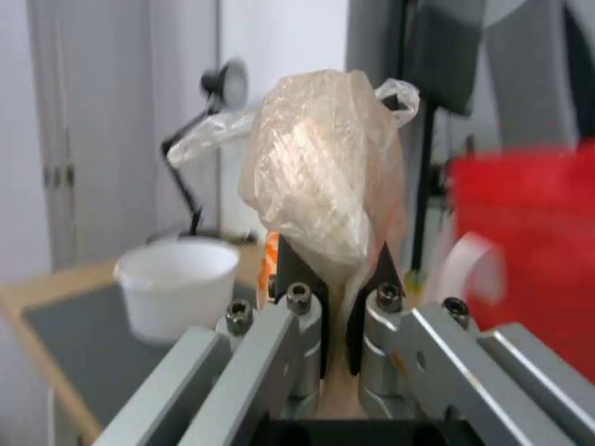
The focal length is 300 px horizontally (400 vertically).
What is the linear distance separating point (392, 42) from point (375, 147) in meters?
1.084

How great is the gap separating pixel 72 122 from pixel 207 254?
74.7cm

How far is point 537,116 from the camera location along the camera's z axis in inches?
55.81

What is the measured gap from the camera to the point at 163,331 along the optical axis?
537 millimetres

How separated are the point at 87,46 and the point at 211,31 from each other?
1.429 feet

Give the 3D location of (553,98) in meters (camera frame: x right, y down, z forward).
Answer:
(1.098, -0.416, 1.291)

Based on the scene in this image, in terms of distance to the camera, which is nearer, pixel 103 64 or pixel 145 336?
pixel 145 336

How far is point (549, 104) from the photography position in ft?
4.336

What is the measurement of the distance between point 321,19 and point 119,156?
904 millimetres

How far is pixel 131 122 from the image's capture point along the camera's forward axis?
4.165ft

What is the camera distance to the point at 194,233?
1030mm

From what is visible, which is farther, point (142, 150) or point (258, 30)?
point (142, 150)

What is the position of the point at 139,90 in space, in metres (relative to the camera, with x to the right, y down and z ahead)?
(-0.676, -0.437, 1.285)

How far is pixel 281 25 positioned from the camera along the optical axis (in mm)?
977

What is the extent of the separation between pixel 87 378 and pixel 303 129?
20.66 inches

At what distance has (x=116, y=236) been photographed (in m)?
1.254

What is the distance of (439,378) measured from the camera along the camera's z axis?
73 millimetres

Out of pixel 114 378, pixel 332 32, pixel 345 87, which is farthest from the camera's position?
pixel 332 32

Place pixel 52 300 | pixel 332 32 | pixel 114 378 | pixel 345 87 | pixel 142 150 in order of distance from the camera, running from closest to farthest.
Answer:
1. pixel 345 87
2. pixel 114 378
3. pixel 52 300
4. pixel 332 32
5. pixel 142 150

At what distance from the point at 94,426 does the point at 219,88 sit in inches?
28.19

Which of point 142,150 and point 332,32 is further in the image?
point 142,150

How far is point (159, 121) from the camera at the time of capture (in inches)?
54.13

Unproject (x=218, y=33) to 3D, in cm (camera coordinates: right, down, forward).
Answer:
(-30.2, -55.0, 114.1)
